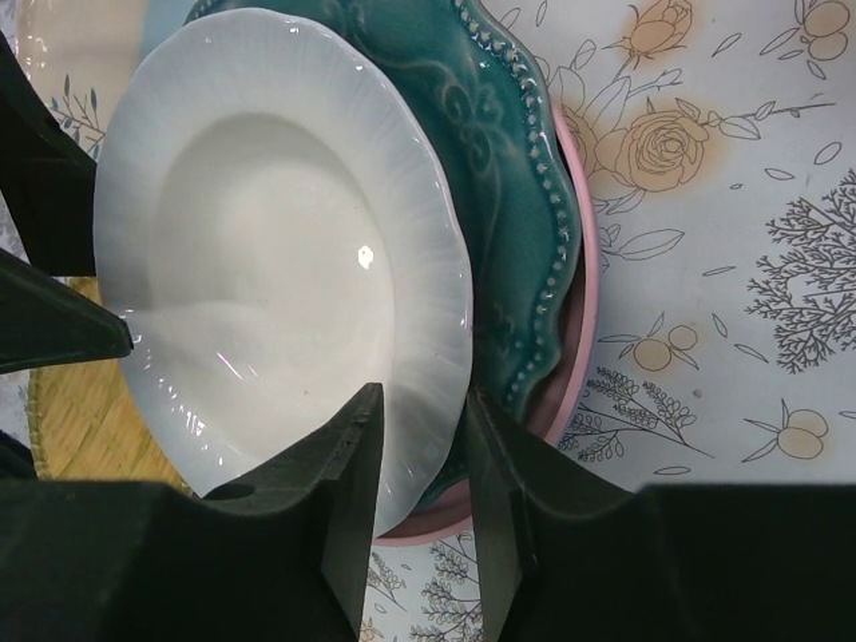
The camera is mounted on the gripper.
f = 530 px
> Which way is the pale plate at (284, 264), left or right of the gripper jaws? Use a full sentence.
With the gripper as reference, the pale plate at (284, 264) sits to the left.
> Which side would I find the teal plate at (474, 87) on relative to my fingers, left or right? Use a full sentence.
Relative to the end effector, the teal plate at (474, 87) falls on the right.
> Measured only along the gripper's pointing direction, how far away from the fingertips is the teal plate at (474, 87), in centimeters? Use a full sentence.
Along the tool axis, the teal plate at (474, 87) sits beyond the tool tip by 6.8cm.
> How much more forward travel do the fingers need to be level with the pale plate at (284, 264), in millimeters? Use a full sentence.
Along where the gripper points, the separation between its tips and the pale plate at (284, 264) is 65mm.
